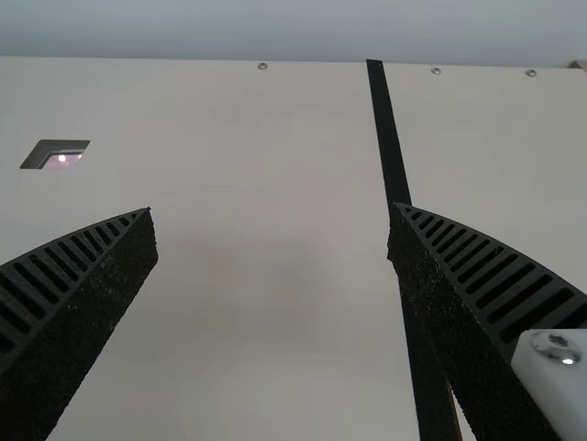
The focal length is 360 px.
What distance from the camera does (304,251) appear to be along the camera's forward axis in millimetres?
336

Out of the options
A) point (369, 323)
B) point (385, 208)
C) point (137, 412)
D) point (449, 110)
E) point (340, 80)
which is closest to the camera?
point (137, 412)

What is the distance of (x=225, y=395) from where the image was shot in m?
0.26

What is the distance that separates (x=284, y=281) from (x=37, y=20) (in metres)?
0.58

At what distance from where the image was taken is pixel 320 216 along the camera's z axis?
36.2 cm

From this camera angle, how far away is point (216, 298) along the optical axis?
1.004 ft

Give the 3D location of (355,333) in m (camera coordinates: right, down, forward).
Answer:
(0.049, 0.090, 0.288)

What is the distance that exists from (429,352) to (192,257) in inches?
8.52

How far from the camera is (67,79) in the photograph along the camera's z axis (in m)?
0.52

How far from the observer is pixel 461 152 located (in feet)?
1.39

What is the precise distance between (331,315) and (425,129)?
279 mm

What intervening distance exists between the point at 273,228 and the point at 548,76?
48.6 centimetres

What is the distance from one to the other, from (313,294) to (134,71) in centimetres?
44.2

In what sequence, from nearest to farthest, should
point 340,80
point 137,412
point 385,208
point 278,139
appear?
point 137,412 → point 385,208 → point 278,139 → point 340,80

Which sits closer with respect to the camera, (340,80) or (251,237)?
(251,237)

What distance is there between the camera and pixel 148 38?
0.57 meters

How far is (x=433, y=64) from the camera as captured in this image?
0.58 m

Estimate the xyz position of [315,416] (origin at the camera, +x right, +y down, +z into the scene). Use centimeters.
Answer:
(1.5, 13.7, 25.0)

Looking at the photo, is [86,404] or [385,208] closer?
[86,404]

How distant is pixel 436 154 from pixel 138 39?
48.9cm

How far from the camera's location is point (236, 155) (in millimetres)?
417

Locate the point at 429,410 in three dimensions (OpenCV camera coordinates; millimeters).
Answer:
(96, 135, 253)

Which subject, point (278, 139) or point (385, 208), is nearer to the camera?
point (385, 208)
